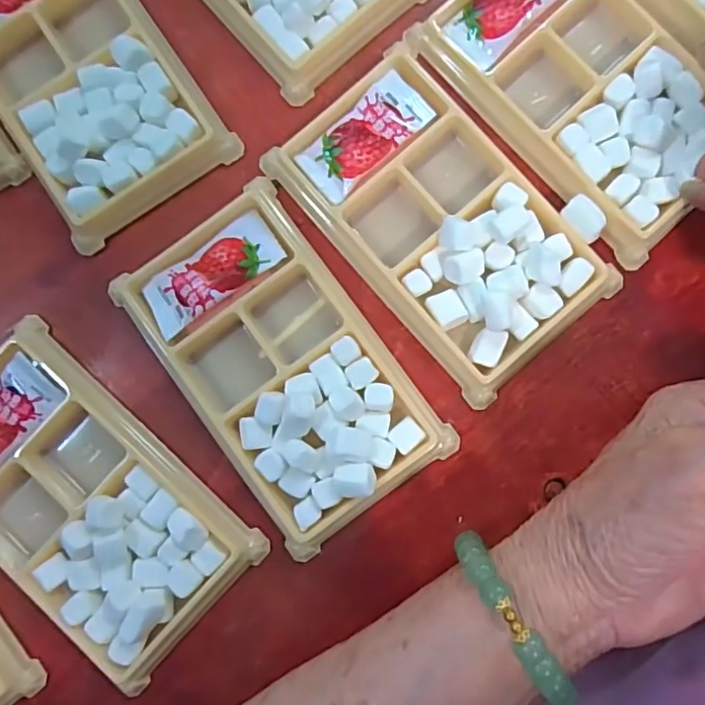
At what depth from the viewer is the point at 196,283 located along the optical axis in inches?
9.21

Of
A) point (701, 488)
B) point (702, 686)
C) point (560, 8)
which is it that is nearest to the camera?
point (701, 488)

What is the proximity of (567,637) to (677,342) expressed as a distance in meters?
0.125

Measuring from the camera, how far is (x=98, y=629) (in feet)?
0.745

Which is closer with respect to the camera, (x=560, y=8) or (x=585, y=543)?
(x=585, y=543)

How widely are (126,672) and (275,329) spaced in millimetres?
144

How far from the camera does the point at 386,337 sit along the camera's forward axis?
0.240 m

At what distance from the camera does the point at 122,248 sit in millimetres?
250

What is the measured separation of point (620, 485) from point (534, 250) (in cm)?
9.4

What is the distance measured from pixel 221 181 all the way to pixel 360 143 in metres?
0.062

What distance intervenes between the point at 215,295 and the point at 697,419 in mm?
182

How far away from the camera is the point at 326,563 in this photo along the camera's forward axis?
233mm

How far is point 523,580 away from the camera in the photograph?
18.3cm

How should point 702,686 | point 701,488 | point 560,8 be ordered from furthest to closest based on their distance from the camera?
point 560,8 → point 702,686 → point 701,488

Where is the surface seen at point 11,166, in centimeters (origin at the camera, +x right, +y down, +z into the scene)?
(-14.5, -7.9, 25.1)

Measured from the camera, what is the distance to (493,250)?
22.8 cm

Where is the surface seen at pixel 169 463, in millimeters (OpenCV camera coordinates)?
(-74, 45, 236)

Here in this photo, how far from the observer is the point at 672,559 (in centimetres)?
16.4

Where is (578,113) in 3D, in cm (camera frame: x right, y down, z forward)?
(9.4, -9.8, 23.5)

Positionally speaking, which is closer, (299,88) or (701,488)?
(701,488)

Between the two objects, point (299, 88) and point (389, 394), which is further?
point (299, 88)

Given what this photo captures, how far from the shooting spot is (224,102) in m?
0.253

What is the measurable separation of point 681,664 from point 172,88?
30.9 cm
